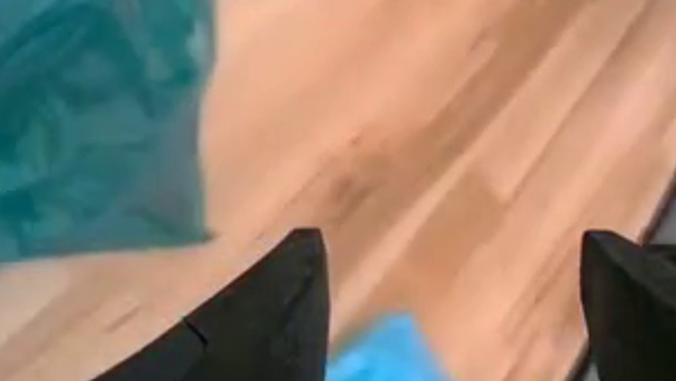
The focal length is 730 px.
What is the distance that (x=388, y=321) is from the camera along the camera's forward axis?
1.503 ft

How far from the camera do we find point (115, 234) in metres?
0.354

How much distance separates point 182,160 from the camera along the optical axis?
375 mm

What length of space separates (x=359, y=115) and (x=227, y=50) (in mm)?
97

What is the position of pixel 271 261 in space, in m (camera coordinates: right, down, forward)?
(-0.008, 0.009, 0.093)

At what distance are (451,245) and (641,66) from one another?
29.4 cm

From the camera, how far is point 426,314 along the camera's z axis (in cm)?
49.1

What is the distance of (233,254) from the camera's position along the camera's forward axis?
1.354ft

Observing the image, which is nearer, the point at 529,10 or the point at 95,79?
the point at 95,79

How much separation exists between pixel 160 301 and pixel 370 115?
0.174 meters

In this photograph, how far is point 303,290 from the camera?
0.083 m

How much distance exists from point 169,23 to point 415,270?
25.0 centimetres

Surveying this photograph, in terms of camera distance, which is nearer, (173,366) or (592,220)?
(173,366)

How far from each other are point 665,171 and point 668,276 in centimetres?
64.3

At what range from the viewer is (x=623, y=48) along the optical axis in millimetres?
635

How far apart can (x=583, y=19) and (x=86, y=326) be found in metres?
0.459

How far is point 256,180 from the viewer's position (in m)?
0.422

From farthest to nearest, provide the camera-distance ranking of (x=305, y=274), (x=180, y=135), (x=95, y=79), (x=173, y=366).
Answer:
(x=180, y=135) > (x=95, y=79) > (x=305, y=274) > (x=173, y=366)

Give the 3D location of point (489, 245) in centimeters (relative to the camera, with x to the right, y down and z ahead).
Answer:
(11.1, 4.0, 52.7)

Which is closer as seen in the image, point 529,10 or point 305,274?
point 305,274

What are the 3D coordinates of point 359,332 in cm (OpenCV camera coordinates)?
(1.5, 8.8, 46.1)

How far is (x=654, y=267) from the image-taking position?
0.285 ft

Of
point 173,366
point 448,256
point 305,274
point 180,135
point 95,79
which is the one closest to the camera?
point 173,366
